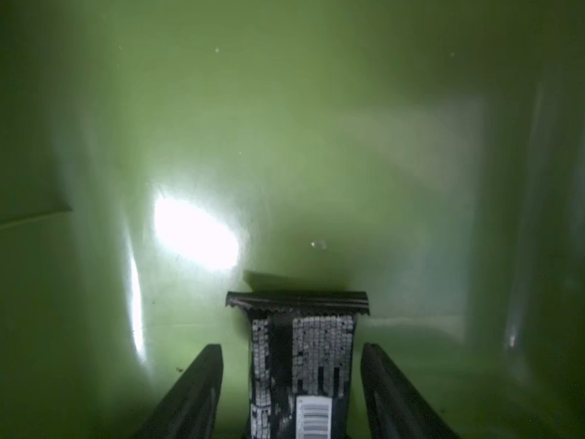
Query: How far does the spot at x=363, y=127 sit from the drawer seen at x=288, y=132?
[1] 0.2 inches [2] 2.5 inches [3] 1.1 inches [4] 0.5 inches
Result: [3]
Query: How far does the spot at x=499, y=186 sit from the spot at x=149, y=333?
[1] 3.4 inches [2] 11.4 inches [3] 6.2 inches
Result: [3]
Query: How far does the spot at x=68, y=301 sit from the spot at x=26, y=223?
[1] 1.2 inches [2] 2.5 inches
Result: [1]
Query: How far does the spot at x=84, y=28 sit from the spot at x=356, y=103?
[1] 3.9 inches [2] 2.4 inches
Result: [1]
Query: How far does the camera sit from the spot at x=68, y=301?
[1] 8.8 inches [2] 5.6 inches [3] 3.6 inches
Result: [3]
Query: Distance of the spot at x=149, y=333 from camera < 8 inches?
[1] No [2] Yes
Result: [2]
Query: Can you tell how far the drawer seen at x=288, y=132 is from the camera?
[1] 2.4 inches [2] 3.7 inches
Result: [2]
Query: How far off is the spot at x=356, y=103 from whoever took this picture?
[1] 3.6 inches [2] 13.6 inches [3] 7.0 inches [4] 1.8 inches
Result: [1]
